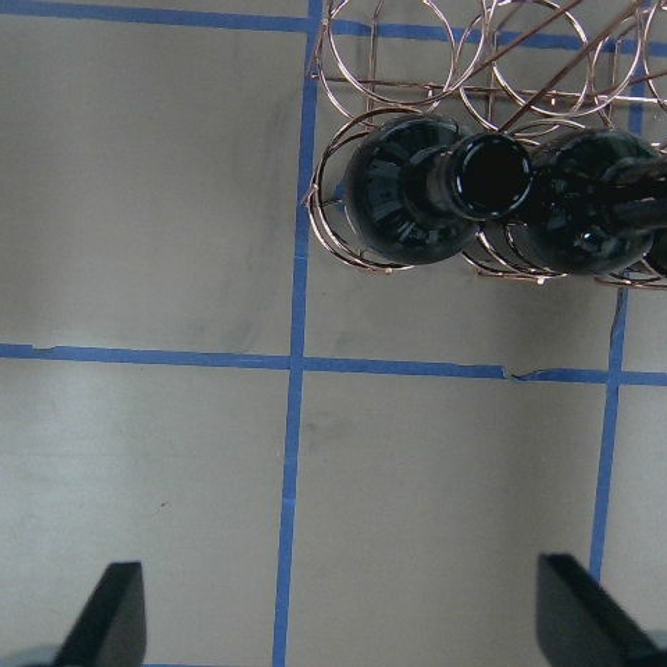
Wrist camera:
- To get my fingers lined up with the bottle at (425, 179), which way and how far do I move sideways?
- From here, 4.1 centimeters to the right.
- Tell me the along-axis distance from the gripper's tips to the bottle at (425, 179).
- Roughly 10.0 centimeters.
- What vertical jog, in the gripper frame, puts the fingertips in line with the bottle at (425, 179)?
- Offset is 11.0 centimeters up.
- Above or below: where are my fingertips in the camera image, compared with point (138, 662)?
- In the camera image, the fingertips are above point (138, 662).
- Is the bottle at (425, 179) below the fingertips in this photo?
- No.
